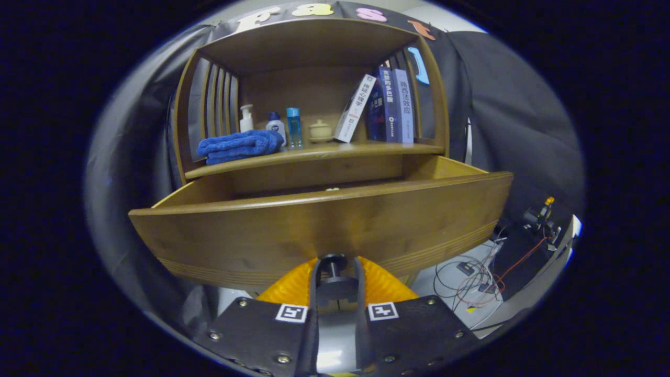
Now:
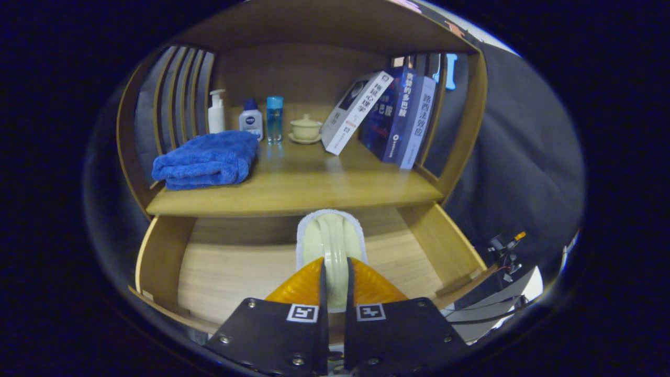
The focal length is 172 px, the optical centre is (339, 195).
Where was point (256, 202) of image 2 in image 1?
[283, 156]
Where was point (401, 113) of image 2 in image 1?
[389, 100]
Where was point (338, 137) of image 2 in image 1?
[346, 128]
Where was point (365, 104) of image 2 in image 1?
[360, 99]
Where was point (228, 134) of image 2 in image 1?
[257, 130]
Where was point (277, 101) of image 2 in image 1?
[294, 111]
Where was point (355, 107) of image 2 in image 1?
[353, 103]
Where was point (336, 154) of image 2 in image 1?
[347, 141]
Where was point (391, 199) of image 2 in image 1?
[393, 149]
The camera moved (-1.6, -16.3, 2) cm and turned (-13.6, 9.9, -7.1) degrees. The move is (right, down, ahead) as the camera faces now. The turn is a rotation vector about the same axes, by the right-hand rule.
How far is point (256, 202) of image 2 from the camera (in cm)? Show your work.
In image 1: (283, 156)
Lens distortion: too large to triangulate
Estimated depth ≈ 21.0 cm
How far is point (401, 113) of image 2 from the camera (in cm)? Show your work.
In image 1: (389, 100)
Lens distortion: too large to triangulate
Estimated depth ≈ 30.1 cm
